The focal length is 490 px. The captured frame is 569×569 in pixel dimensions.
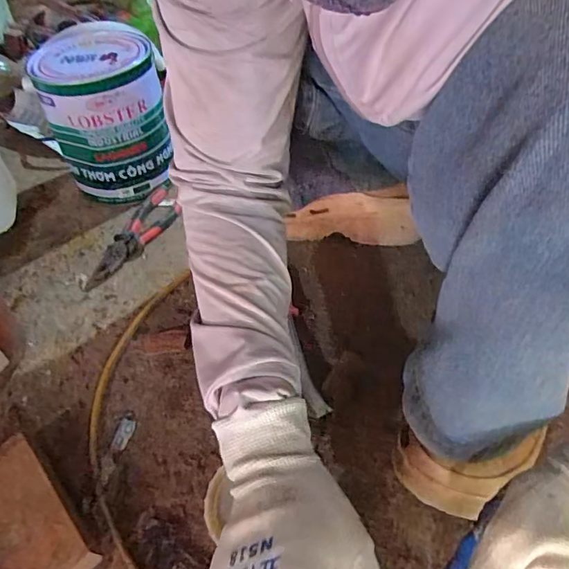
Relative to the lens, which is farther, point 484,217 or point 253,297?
point 253,297

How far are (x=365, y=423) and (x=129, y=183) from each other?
468 mm

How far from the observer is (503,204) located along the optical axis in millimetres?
168

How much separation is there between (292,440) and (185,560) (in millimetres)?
206

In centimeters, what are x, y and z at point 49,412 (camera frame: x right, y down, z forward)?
(-24.8, 13.5, 51.4)

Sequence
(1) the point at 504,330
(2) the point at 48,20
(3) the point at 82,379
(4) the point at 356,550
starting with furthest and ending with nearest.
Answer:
(2) the point at 48,20 → (3) the point at 82,379 → (4) the point at 356,550 → (1) the point at 504,330

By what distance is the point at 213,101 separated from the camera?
1.030ft

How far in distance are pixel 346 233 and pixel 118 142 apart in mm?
329

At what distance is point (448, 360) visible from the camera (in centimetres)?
28.5

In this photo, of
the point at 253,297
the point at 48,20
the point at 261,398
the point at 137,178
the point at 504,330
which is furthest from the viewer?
the point at 48,20

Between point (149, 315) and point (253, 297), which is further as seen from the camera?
point (149, 315)

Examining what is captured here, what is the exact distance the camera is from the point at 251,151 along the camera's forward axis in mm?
345

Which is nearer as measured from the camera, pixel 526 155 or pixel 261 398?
pixel 526 155

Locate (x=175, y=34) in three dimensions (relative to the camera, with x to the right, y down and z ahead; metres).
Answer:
(-0.068, -0.156, 0.304)

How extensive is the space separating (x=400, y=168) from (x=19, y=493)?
0.456 m

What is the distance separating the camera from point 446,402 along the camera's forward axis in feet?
0.999

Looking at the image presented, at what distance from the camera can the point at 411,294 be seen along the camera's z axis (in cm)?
60.4

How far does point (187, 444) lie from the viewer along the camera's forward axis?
48.7cm

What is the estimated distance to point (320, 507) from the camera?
273 millimetres

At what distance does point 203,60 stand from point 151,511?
0.382m

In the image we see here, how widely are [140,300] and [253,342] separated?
334mm

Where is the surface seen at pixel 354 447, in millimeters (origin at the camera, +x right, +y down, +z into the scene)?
(69, 160, 478)

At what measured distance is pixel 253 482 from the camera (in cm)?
28.5
